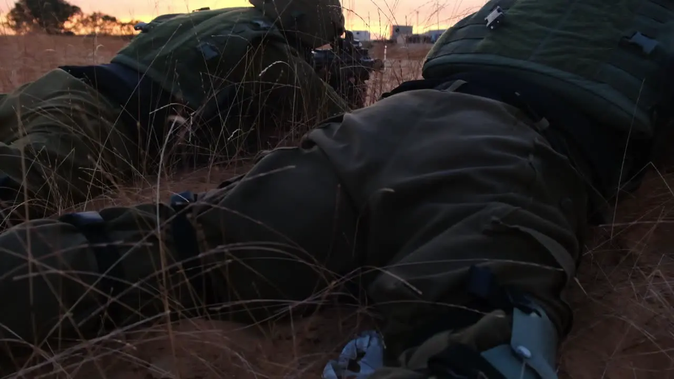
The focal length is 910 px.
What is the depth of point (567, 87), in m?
1.429
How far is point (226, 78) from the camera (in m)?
2.021
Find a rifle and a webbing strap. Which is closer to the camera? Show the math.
Rifle: at (346, 68), depth ≈ 233.4 cm
Webbing strap: at (103, 258), depth ≈ 131.0 cm
Depths: 131.0 < 233.4
Closer to the camera: webbing strap
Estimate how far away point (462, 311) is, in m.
1.197
